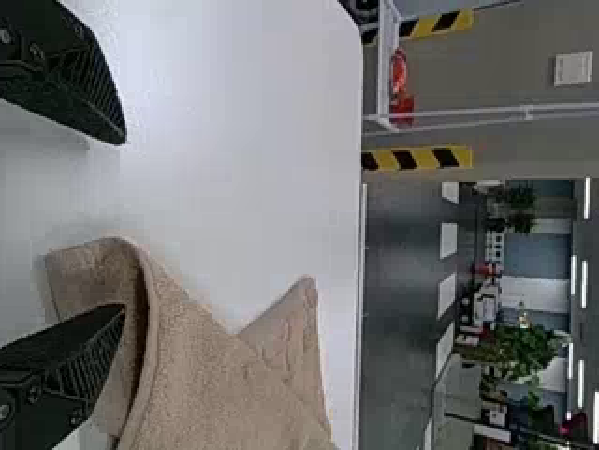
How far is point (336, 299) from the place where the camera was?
45.0 centimetres

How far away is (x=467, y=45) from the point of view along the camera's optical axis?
1884 millimetres

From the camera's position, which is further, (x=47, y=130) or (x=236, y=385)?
(x=236, y=385)

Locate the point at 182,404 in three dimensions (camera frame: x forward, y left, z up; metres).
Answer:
(0.218, 0.064, -0.098)

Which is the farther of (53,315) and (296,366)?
(296,366)

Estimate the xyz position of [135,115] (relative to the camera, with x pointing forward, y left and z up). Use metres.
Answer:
(0.206, 0.086, 0.057)

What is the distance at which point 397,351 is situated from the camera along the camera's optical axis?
4.108 meters

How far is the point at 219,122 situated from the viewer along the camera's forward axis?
0.267m

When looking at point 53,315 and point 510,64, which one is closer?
point 53,315

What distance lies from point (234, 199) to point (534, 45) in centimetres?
194.9

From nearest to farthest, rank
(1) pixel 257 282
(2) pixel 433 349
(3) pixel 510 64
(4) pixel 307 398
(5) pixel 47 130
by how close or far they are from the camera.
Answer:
1. (5) pixel 47 130
2. (1) pixel 257 282
3. (4) pixel 307 398
4. (3) pixel 510 64
5. (2) pixel 433 349

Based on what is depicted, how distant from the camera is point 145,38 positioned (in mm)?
210

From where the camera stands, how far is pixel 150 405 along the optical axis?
0.640ft

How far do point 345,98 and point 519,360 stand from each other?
8.803 meters

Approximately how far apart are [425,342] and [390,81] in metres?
4.342

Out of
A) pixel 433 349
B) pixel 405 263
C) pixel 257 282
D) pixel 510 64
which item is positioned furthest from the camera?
pixel 433 349

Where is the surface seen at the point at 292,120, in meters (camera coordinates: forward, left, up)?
(0.356, 0.006, 0.091)

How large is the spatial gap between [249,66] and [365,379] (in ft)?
10.874

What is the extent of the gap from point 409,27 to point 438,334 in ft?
16.980

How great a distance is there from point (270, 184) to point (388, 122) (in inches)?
61.17

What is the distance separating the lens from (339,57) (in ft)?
1.449

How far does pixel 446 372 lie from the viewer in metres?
6.769

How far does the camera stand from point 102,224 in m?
0.190
